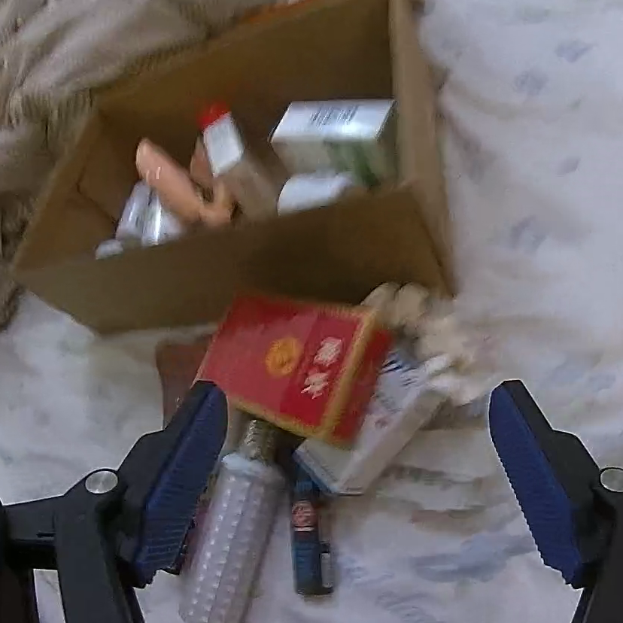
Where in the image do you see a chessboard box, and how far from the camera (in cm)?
Not visible
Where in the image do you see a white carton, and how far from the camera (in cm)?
(383, 434), 18.1 cm
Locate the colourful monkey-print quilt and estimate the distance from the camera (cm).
Not in view
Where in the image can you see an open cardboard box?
(247, 276)
